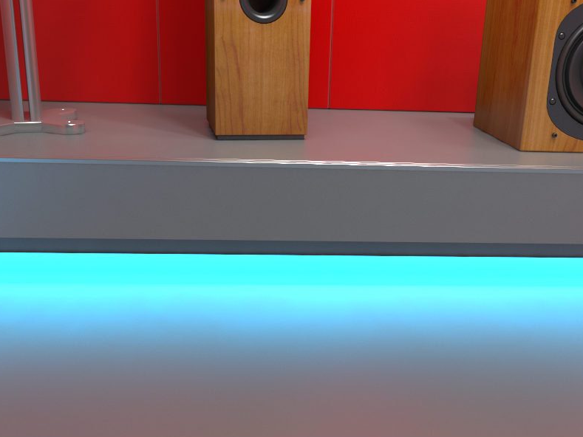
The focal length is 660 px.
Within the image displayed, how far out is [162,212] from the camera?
1.24 metres

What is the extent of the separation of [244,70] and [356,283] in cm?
51

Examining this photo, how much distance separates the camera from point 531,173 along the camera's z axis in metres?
1.24

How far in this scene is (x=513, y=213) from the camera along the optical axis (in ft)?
4.14

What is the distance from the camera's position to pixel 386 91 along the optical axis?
1.97 metres

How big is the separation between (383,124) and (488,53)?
0.32 meters

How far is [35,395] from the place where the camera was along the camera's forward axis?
3.02 feet

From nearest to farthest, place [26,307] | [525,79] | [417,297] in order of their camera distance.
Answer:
[26,307]
[417,297]
[525,79]

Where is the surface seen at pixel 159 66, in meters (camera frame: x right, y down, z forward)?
(-0.38, -0.44, 1.93)

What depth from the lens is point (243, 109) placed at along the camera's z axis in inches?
55.9

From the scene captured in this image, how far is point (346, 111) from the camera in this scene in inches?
76.4

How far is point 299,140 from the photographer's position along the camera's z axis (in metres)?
1.46

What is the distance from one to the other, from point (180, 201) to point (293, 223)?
0.22 metres

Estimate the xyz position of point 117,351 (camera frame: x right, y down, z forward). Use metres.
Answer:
(-0.27, 0.21, 1.04)

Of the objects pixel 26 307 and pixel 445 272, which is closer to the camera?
pixel 26 307

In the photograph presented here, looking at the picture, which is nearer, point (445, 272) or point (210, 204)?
point (210, 204)

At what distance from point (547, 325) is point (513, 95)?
554 millimetres

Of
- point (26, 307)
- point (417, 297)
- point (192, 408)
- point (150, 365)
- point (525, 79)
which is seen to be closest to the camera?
point (192, 408)

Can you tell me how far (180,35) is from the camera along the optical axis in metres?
1.90

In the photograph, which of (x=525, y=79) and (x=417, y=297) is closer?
(x=417, y=297)

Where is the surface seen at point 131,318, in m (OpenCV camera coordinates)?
(-0.28, 0.17, 1.15)

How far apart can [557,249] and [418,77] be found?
72 centimetres

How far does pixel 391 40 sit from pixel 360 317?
1.04m
